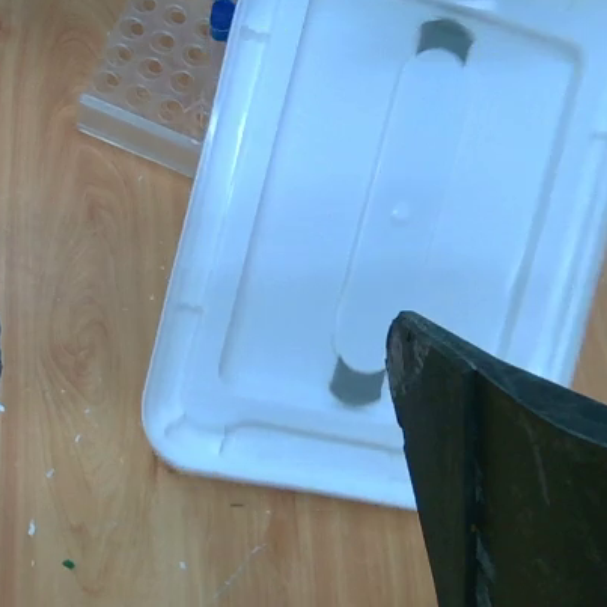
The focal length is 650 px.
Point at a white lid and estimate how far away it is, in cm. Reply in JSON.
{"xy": [408, 186], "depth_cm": 32.2}
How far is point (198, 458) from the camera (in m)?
0.319
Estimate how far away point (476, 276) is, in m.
0.329
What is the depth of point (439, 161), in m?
0.323
